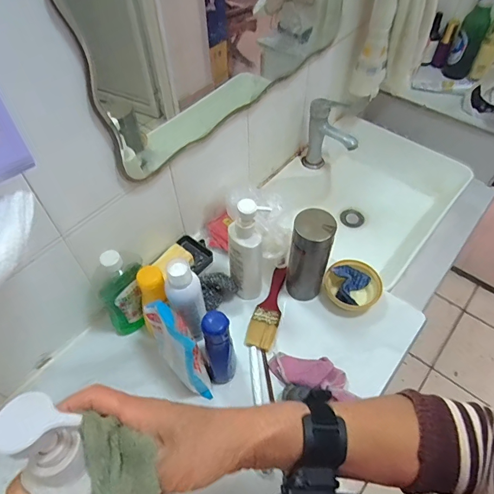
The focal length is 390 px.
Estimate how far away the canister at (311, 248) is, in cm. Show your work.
Edges: (319, 208), (296, 300)
Physical size ≈ 16.1 cm
Size in the image = √((319 - 296)² + (300 - 208)²) = 95 px
Depth = focal length · physical size / size in the image = 390 · 16.1 / 95 = 66.1 cm
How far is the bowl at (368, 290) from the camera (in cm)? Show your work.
Edges: (323, 286), (383, 286)
Physical size ≈ 10.9 cm
Size in the image = 383 - 323 = 60 px
Depth = focal length · physical size / size in the image = 390 · 10.9 / 60 = 70.8 cm
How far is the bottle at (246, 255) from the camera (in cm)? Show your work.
Edges: (252, 199), (241, 298)
Physical size ≈ 16.3 cm
Size in the image = √((252 - 241)² + (298 - 199)²) = 100 px
Depth = focal length · physical size / size in the image = 390 · 16.3 / 100 = 63.6 cm
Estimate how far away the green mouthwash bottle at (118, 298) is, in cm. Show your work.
Edges: (117, 251), (121, 335)
Physical size ≈ 13.7 cm
Size in the image = √((121 - 117)² + (335 - 251)²) = 84 px
Depth = focal length · physical size / size in the image = 390 · 13.7 / 84 = 63.6 cm
